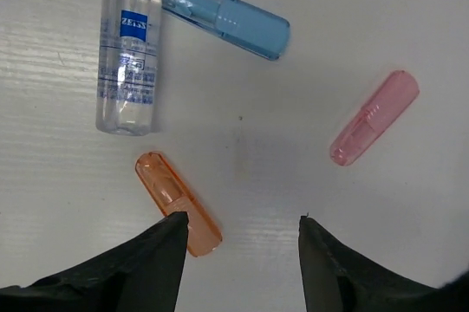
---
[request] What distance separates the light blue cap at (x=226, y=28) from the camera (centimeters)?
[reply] Approximately 21.2 centimetres.
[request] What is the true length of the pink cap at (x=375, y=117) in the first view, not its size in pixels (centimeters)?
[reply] 8.7 centimetres.
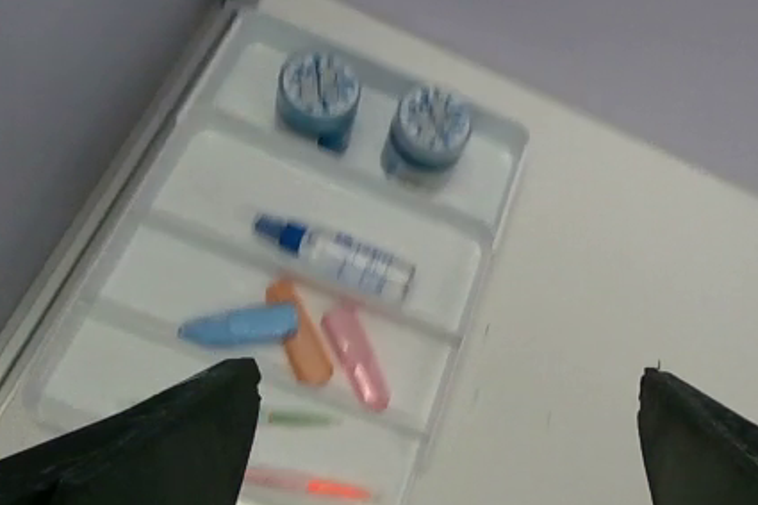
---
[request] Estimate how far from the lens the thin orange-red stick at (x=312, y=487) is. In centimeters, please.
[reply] Around 49.7 centimetres.
